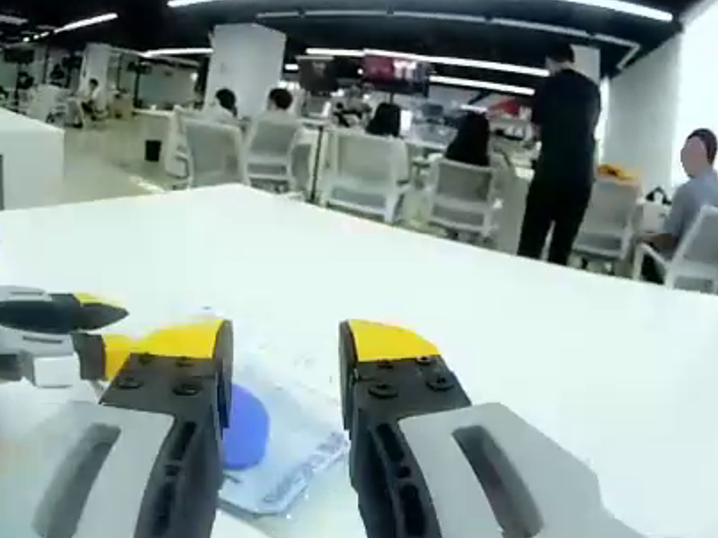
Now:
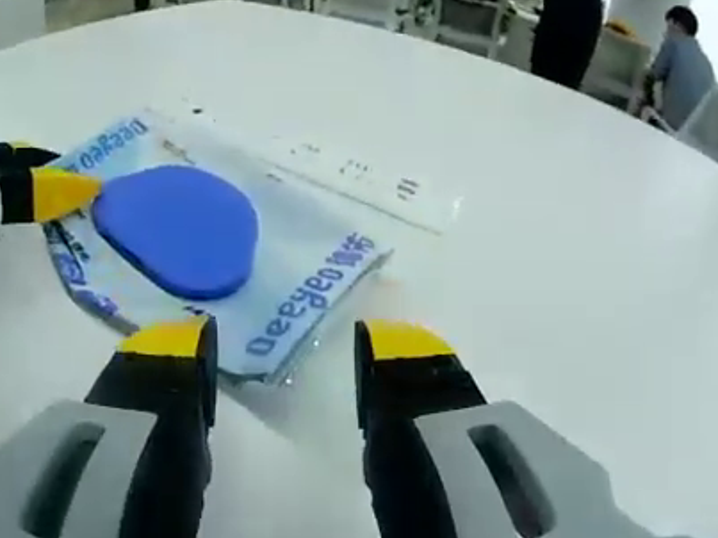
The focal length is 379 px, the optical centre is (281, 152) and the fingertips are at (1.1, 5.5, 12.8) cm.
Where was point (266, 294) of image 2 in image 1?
[275, 468]
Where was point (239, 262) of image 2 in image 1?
[255, 449]
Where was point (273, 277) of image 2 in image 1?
[279, 457]
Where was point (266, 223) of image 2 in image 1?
[274, 420]
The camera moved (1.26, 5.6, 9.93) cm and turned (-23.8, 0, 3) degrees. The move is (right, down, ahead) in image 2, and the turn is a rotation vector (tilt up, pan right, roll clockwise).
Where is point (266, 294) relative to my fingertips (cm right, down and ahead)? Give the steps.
Match in image 1: (275, 468)
Lens distortion: too large to triangulate
Depth ≈ 16.8 cm
Right of the camera ≈ -0.7 cm
Down from the camera ≈ 6.6 cm
Offset = (right, down, depth) - fingertips = (-0.7, 6.6, 16.8) - (1.1, 5.5, 12.8) = (-1.8, 1.1, 4.0) cm
Would the fingertips close on that exact spot? no
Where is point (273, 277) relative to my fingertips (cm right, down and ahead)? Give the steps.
Match in image 1: (279, 457)
Lens distortion: too large to triangulate
Depth ≈ 17.7 cm
Right of the camera ≈ -0.4 cm
Down from the camera ≈ 6.0 cm
Offset = (right, down, depth) - fingertips = (-0.4, 6.0, 17.7) - (1.1, 5.5, 12.8) = (-1.5, 0.5, 4.9) cm
Would the fingertips close on that exact spot? no
